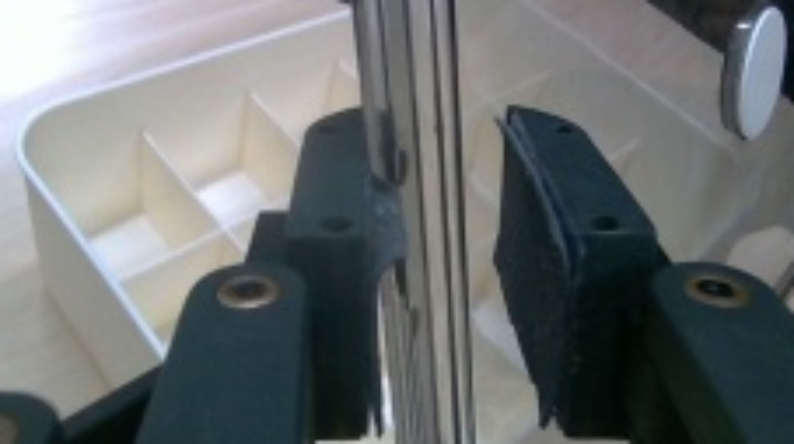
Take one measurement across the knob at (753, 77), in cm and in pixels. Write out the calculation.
True span ~ 4.0 cm
Opposite edges: (753, 12), (753, 138)
Span in the image = 138 - 12 = 126 px
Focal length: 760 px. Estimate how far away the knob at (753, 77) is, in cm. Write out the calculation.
Distance from the camera = focal length * true span / span in the image = 760 * 4.0 / 126 = 24.1 cm
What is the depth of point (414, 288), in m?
0.087
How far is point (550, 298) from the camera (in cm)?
8.2
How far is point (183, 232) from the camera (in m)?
0.327
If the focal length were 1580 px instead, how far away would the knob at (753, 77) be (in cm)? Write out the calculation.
Distance from the camera = focal length * true span / span in the image = 1580 * 4.0 / 126 = 50.2 cm
